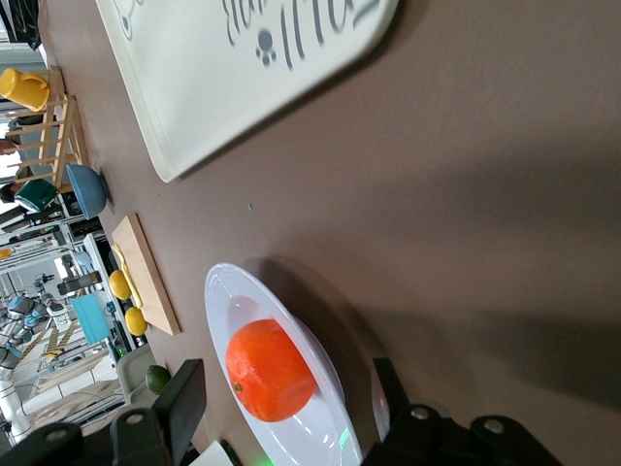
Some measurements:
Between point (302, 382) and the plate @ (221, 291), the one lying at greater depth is the plate @ (221, 291).
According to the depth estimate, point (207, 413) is 78 cm from the camera.
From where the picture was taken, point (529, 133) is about 12 cm away.
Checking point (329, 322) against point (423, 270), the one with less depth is point (423, 270).
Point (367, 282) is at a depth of 21 cm.
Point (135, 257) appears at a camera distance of 77 cm.
